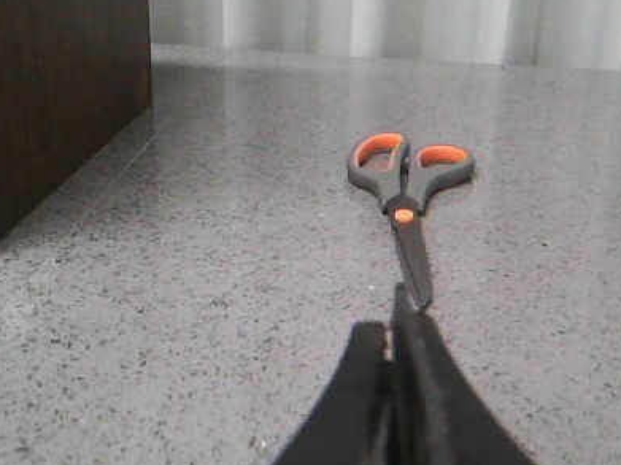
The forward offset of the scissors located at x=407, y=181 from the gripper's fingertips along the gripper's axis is 12.9 in.
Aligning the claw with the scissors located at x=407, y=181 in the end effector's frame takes 0.4 in to the right and 3.9 in down.
